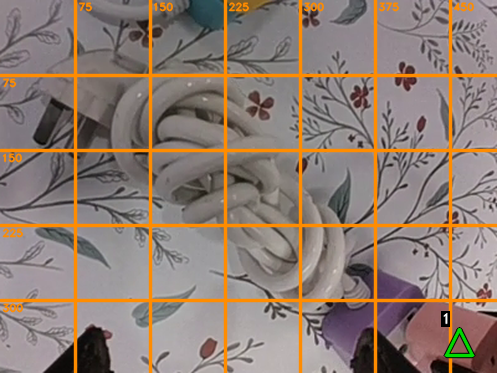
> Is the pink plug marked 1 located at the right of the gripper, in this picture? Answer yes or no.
yes
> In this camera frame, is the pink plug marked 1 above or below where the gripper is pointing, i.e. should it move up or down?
down
